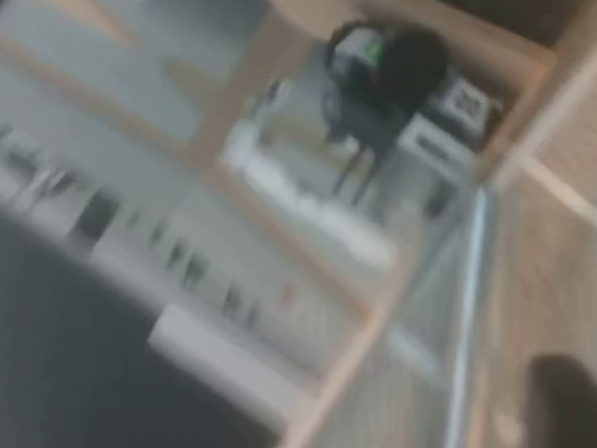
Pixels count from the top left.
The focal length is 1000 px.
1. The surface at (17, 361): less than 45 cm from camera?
yep
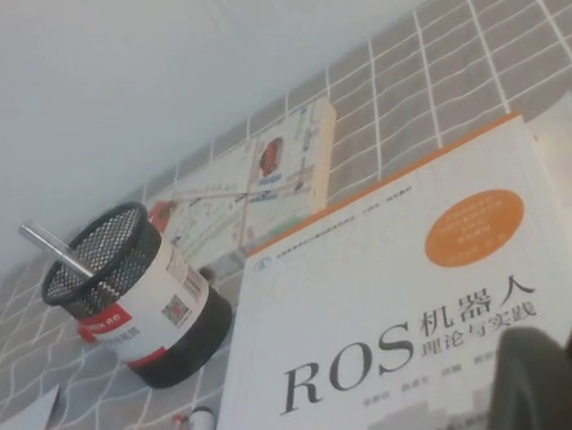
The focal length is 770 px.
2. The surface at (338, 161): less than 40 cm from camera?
nope
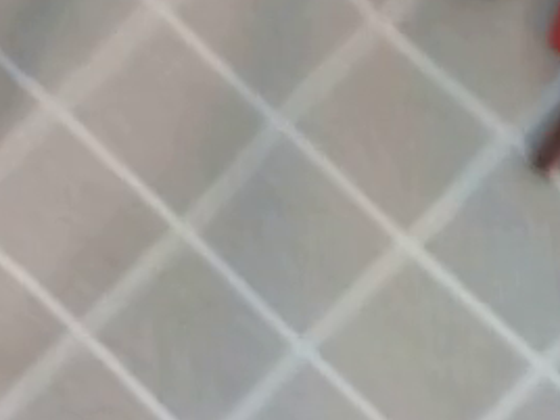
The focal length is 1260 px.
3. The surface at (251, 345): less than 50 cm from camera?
yep
